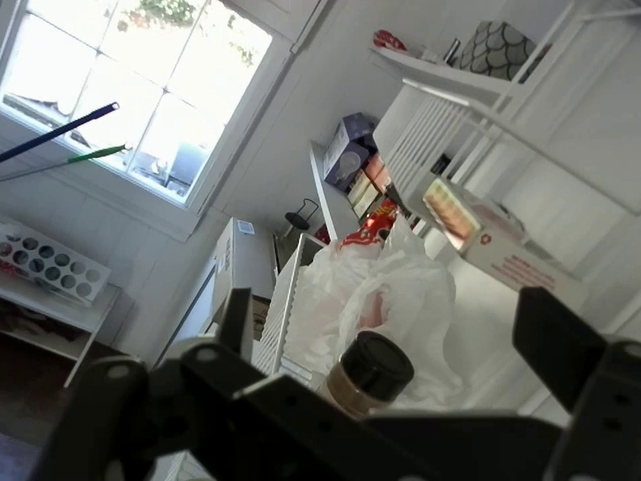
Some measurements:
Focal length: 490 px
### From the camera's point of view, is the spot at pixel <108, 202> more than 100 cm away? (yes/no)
yes

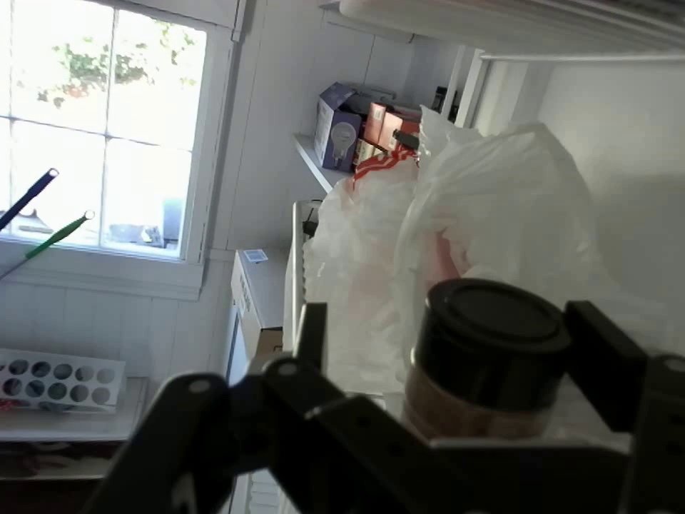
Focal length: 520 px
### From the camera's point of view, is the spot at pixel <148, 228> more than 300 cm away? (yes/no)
no

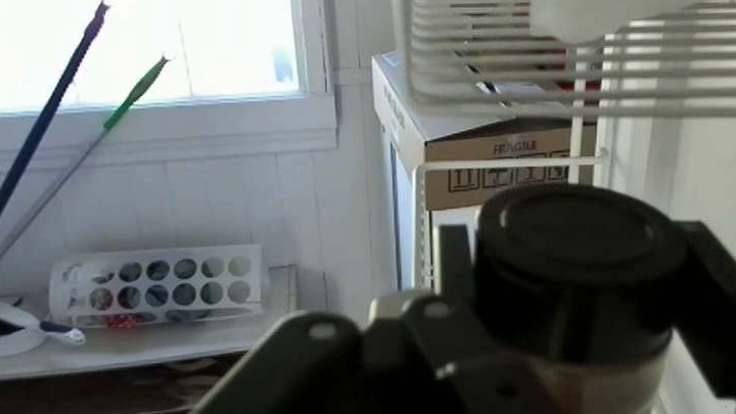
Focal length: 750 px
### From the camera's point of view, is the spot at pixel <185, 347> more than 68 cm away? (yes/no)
yes

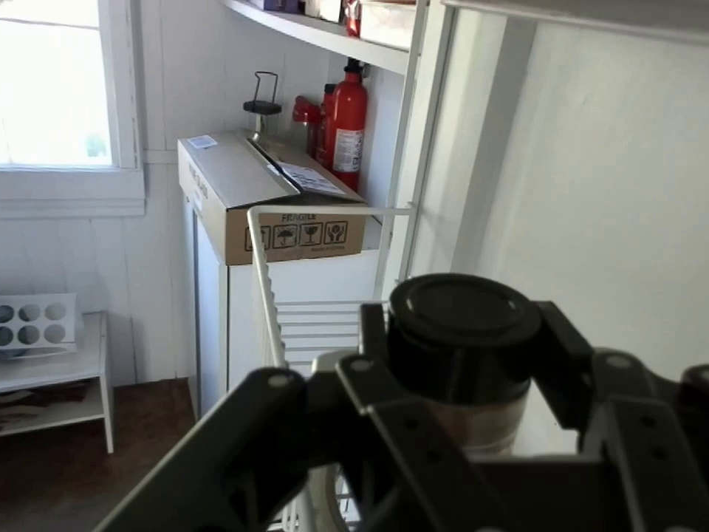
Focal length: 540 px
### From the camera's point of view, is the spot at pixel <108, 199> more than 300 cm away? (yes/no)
no

